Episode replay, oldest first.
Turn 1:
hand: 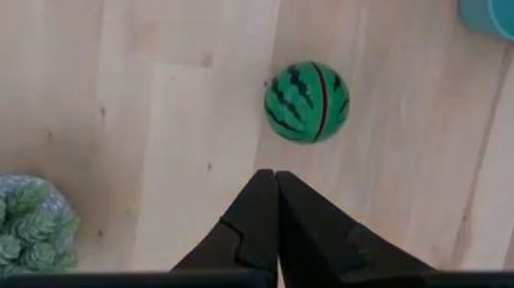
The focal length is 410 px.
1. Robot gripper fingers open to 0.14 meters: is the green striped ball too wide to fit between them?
No
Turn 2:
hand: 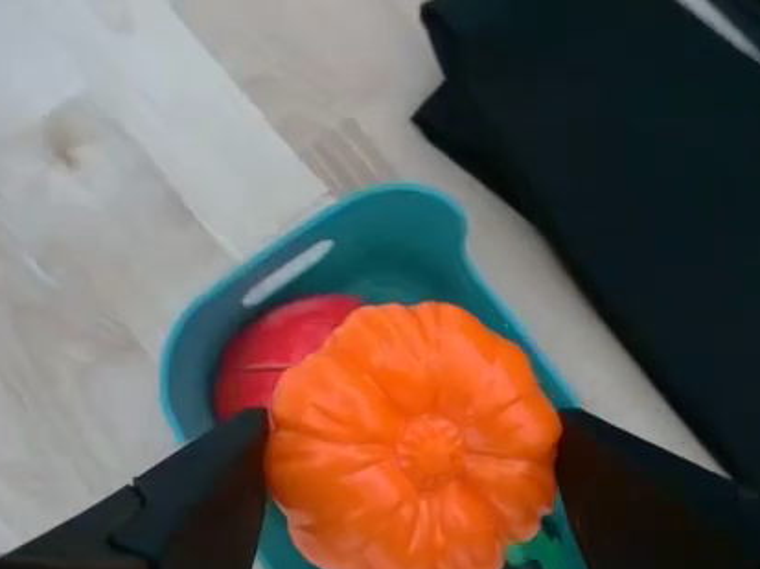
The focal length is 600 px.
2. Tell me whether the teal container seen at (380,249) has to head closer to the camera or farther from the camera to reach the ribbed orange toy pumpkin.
closer
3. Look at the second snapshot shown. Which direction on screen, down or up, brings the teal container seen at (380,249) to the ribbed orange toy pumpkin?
down
